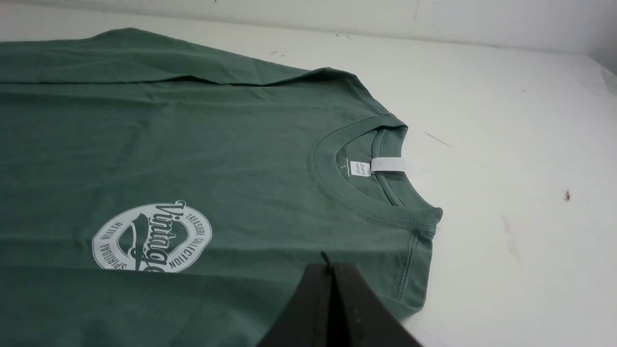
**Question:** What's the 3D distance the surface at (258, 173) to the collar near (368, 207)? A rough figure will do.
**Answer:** 0.10m

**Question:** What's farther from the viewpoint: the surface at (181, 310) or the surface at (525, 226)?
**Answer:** The surface at (525, 226)

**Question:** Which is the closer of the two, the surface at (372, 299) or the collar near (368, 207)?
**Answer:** The surface at (372, 299)

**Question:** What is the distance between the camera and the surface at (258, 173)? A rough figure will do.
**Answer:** 0.39m

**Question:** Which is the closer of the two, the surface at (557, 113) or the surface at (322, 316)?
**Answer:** The surface at (322, 316)

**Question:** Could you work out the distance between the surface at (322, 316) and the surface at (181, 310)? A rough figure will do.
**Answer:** 0.21m

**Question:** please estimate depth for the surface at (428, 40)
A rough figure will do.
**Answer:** 0.77m

